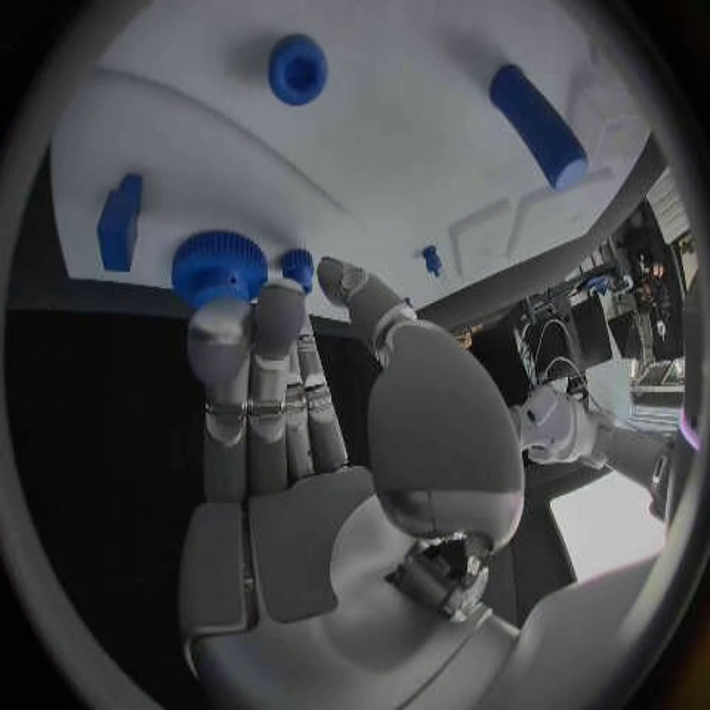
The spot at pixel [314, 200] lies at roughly 9 cm from the camera.
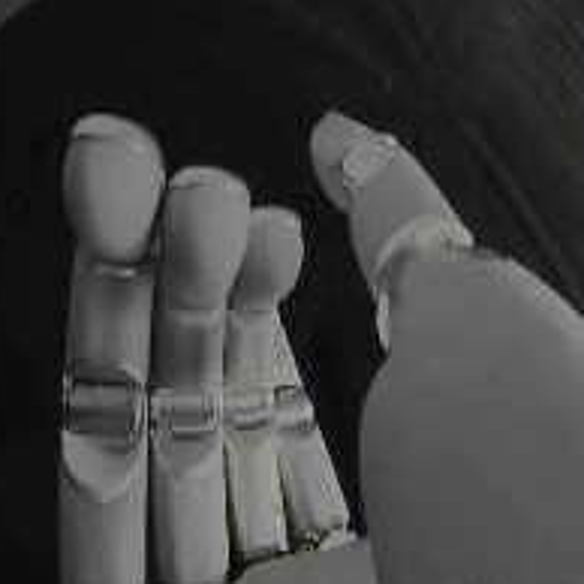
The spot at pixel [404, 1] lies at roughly 100 cm from the camera.
